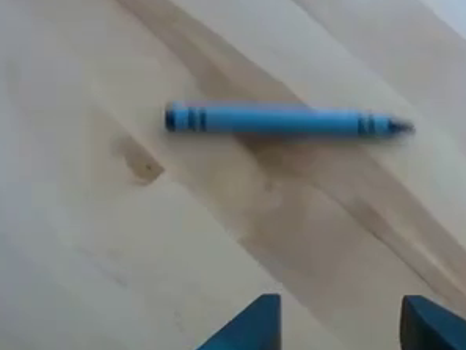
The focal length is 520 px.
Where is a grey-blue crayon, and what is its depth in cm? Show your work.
Position in the image: (267, 120)
Opposite edges: (165, 116), (411, 124)
Size in pixels = √((411 - 165)² + (124 - 116)²) = 246 px
True size ≈ 9.3 cm
Distance from the camera = focal length · true size / size in pixels = 520 · 9.3 / 246 = 19.7 cm
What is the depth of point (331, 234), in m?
0.18
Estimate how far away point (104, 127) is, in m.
0.18
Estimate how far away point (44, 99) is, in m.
0.18
